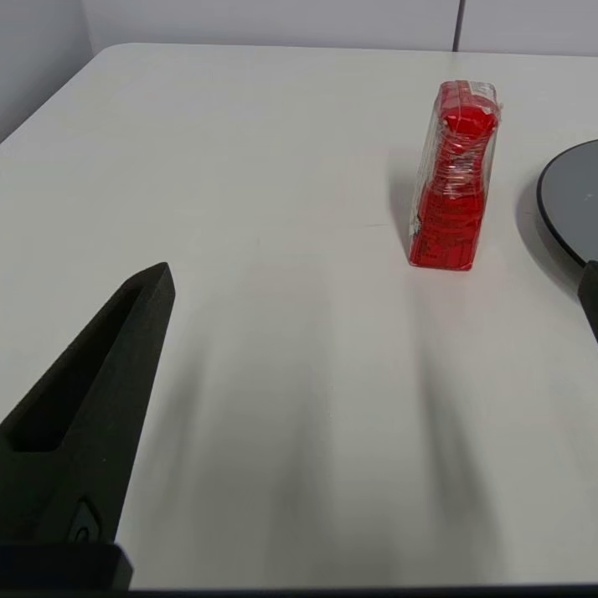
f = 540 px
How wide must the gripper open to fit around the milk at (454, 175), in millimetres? 35 millimetres.
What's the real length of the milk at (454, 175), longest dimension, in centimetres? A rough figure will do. 10 centimetres.
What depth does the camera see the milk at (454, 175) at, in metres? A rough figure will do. 0.26 metres.
